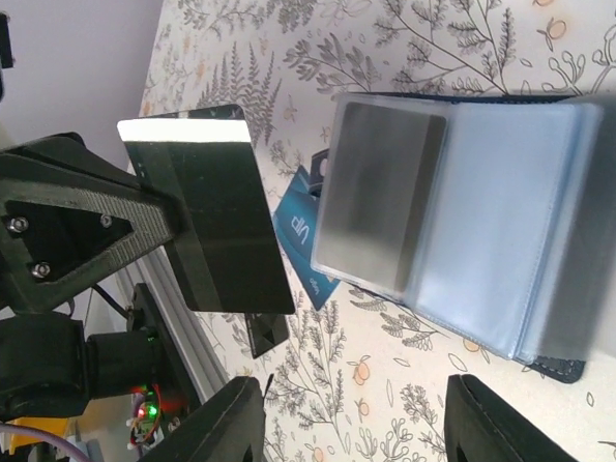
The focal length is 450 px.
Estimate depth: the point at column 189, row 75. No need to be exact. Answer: 48cm
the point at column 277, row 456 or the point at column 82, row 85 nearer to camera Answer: The point at column 277, row 456
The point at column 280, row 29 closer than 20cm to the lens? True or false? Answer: False
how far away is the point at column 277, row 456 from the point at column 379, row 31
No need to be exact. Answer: 28cm
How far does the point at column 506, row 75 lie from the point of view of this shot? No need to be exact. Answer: 18cm
